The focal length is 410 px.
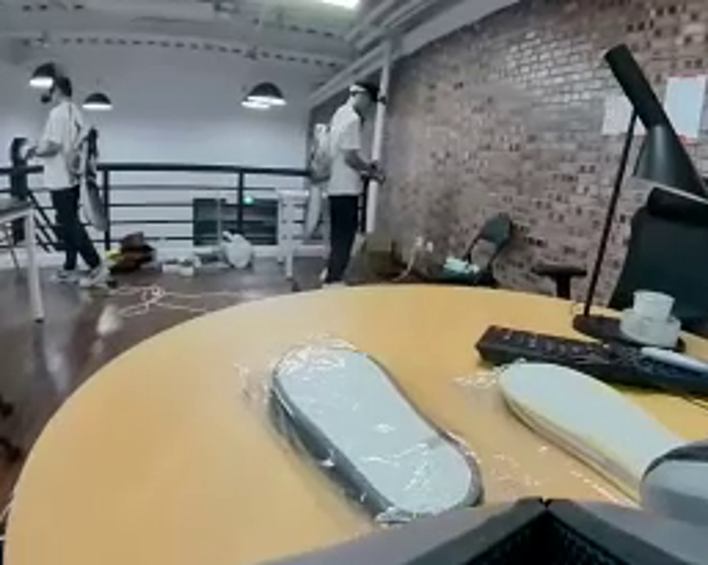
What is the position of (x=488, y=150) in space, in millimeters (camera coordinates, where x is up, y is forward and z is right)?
(1024, 3003, 959)

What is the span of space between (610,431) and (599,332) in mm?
374

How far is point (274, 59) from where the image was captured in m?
5.362

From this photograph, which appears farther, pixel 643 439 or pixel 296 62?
pixel 296 62

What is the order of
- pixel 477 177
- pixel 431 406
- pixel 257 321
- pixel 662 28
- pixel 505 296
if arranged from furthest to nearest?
1. pixel 477 177
2. pixel 662 28
3. pixel 505 296
4. pixel 257 321
5. pixel 431 406

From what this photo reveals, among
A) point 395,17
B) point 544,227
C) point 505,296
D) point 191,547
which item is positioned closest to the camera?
point 191,547

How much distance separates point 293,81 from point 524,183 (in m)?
4.022

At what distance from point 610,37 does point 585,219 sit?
1.074 m

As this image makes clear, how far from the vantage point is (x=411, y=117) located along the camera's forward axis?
4354 millimetres

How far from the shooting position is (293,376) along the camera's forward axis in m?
0.450

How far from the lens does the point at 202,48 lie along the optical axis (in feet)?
16.737

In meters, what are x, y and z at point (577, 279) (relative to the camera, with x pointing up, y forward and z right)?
(0.026, 2.157, 1.253)

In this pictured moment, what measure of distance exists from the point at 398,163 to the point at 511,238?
7.336 ft

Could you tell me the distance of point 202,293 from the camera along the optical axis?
3555 millimetres

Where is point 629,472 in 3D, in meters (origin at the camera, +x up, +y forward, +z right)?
(-0.164, 0.272, 0.215)

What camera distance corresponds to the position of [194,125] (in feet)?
17.479

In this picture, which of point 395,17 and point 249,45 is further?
point 249,45

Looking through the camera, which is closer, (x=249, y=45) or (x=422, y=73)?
(x=422, y=73)

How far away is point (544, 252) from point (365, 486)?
2433 millimetres

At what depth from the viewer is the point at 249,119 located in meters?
5.520

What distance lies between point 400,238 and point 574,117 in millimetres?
2668

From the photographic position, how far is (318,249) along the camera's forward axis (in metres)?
4.861

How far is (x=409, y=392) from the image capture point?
0.481 metres
